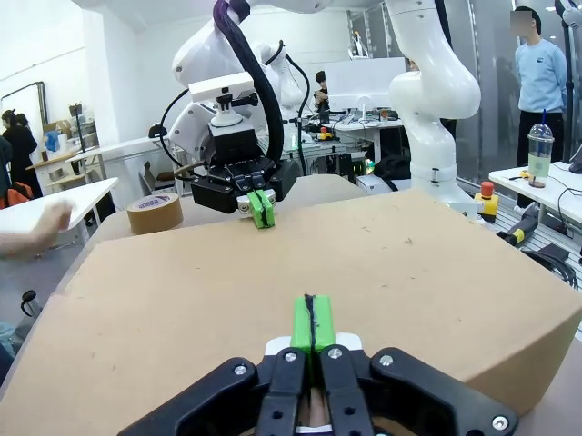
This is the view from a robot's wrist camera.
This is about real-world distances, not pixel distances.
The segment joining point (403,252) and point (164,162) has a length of 3.96 m.
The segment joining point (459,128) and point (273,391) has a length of 4.01 m.
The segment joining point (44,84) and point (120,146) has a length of 2.95 m.
